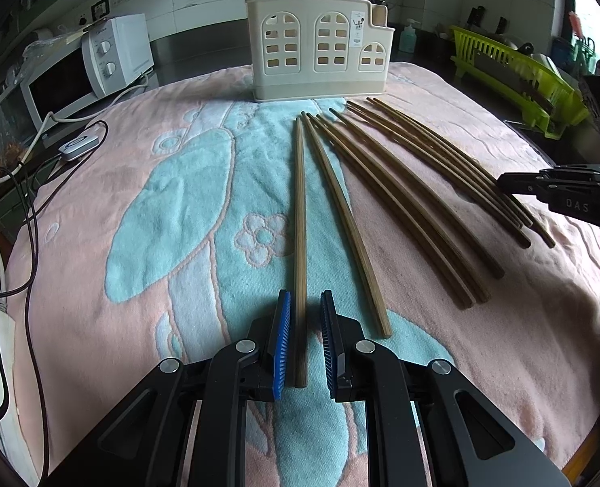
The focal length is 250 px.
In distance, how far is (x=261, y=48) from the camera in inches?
8.79

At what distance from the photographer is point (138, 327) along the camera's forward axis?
117mm

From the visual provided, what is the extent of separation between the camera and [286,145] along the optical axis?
0.701 ft

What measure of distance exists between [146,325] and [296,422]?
0.10 m

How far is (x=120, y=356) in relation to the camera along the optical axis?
0.10 m

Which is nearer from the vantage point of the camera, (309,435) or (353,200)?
(309,435)

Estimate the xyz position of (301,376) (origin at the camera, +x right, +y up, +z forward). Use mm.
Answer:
(1, -63, 106)

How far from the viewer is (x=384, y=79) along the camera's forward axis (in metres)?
0.29

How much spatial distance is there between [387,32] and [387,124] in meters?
0.15

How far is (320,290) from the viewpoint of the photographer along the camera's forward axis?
0.13 metres

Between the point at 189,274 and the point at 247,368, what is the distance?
0.09 meters

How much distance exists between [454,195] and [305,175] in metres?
0.13

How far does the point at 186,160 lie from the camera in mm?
205

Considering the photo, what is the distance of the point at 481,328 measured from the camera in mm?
113

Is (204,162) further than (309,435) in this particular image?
Yes

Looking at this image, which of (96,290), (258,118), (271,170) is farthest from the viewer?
(258,118)

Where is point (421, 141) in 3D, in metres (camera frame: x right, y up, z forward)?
(0.124, 0.103, 0.218)
